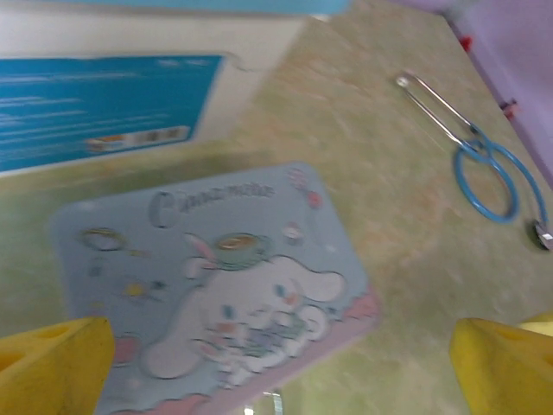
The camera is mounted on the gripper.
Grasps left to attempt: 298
please estimate depth for the cartoon tin at pixel (216,294)
(in millimetres) Reply in plain English. Answer: Depth: 189 millimetres.
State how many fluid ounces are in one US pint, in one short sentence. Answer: One US pint is 16 US fluid ounces.
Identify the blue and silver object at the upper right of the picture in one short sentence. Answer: It is a stethoscope.
Say the depth of the spot at pixel (379,172). (in millimetres) Reply in plain English. Answer: The camera is 404 millimetres from the spot at pixel (379,172).
Going by depth from the camera, is the spot at pixel (351,158) the nearer one relative to the spot at pixel (92,124)? Answer: no
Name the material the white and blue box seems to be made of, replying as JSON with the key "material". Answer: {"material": "cardboard"}
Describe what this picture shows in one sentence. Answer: A blurry view of a mottled greenish surface holding a light blue rectangular item with a white cartoon character on it, a blue stethoscope and a white and blue box, with yellow gripper fingers at the lower edges.
Distance between the cartoon tin at pixel (216,294) and the spot at pixel (351,158) please
(in millimetres) Reply in plain English. Answer: It's about 259 millimetres.
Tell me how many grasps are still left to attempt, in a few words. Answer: 298 grasps
